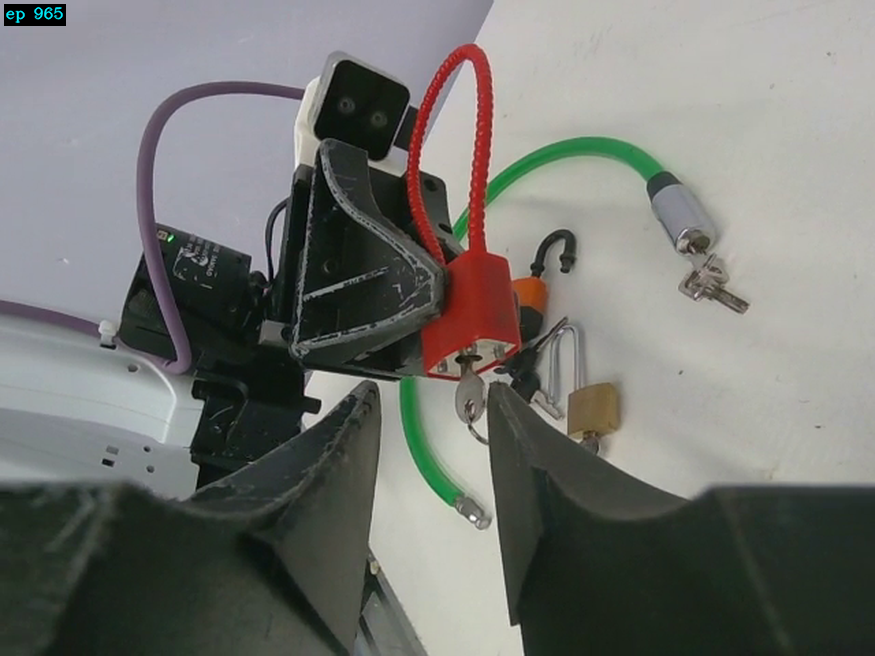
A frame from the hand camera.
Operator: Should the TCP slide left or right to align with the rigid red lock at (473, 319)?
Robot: right
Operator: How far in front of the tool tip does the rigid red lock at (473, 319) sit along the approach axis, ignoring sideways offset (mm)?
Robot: 19 mm
